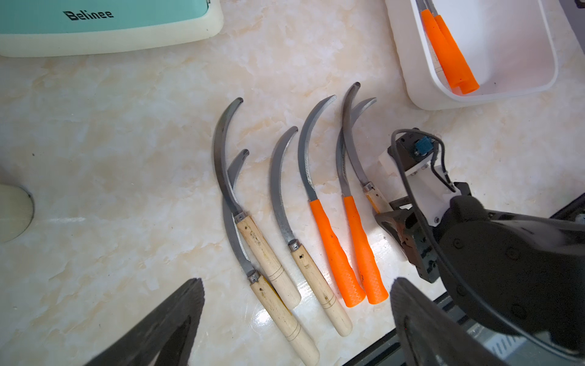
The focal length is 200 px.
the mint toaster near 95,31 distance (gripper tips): 13.9 in.
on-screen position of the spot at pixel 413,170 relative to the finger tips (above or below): Above.
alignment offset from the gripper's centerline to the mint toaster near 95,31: 9.4 in left, 4.8 in up.
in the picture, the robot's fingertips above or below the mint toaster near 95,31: Below.
